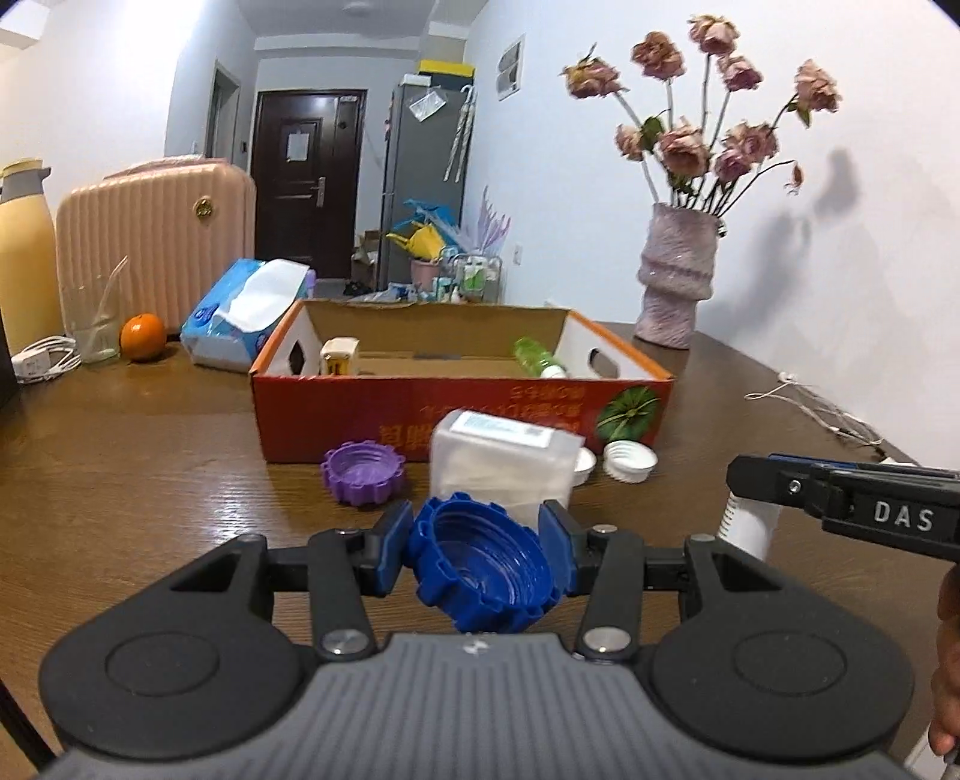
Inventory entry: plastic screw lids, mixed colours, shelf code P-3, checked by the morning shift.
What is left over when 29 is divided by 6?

The remainder is 5, because 6 times 4 is 24.

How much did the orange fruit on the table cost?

I can't tell what the fruit cost from a photo.

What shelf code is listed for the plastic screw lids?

Shelf code P-3

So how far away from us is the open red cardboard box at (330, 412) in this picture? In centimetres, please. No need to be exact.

29 cm

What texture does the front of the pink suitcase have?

It has raised vertical ridges running down it.

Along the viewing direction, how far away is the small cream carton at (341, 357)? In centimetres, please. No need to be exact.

41 cm

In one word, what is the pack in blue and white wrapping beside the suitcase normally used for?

Wiping

